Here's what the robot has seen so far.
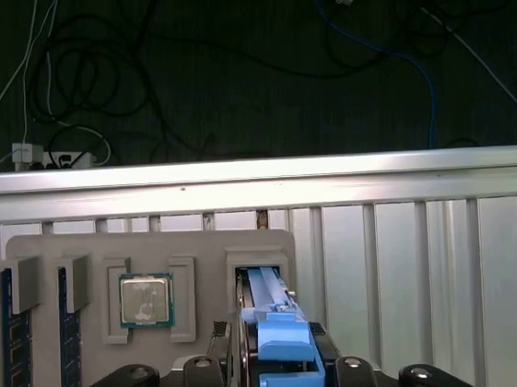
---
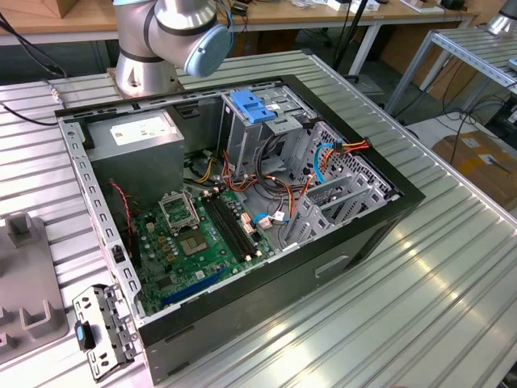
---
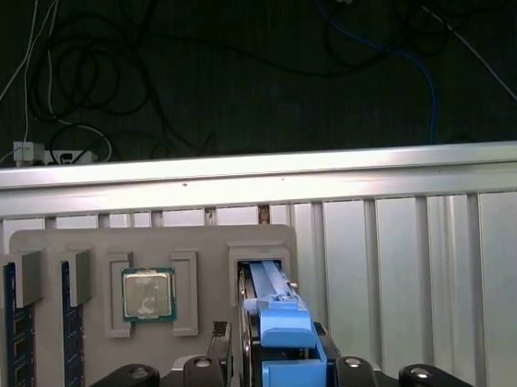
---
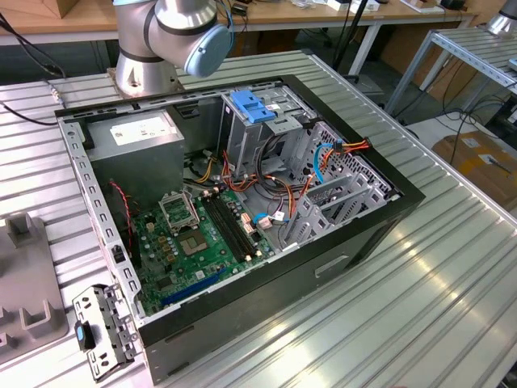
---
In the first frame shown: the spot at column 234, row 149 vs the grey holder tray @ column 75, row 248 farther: The spot at column 234, row 149.
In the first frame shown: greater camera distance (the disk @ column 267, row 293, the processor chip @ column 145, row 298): The processor chip.
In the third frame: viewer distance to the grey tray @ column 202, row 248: 10.4 in.
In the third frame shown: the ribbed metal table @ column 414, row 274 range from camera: 11.0 in.
